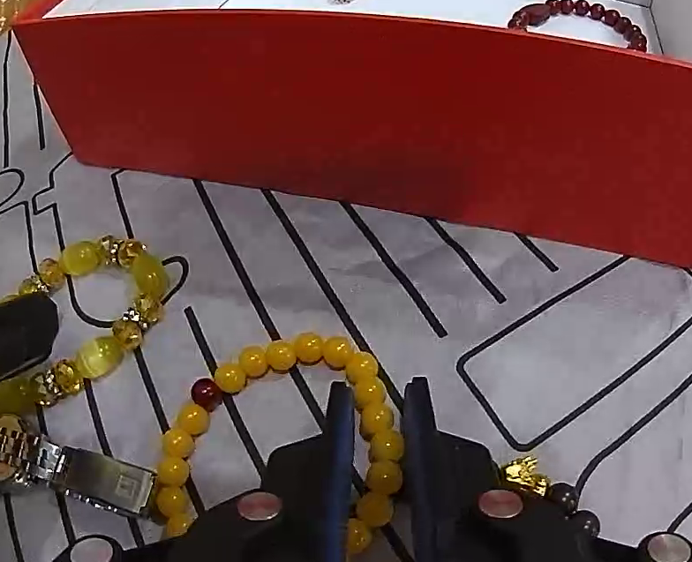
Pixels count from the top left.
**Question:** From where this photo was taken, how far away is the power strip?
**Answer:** I don't see any power strip in this image.

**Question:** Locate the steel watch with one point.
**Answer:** (70,463)

